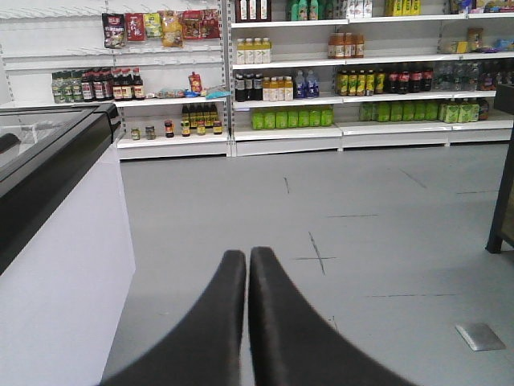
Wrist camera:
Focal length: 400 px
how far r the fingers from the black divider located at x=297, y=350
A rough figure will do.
2 in
